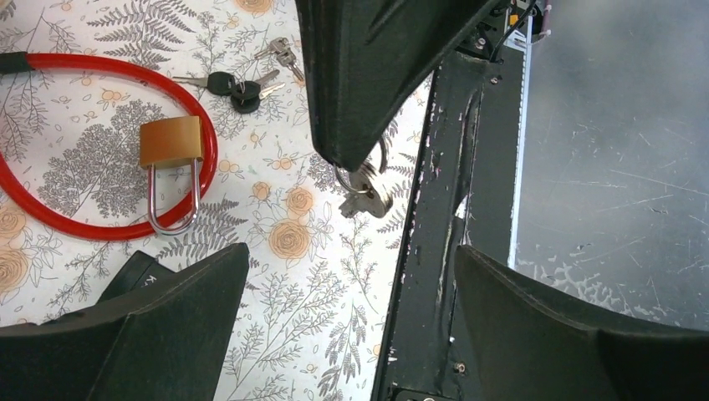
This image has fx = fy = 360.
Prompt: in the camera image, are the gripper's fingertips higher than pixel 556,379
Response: Yes

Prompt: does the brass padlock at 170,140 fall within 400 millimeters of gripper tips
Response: Yes

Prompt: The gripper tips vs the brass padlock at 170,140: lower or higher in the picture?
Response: Lower

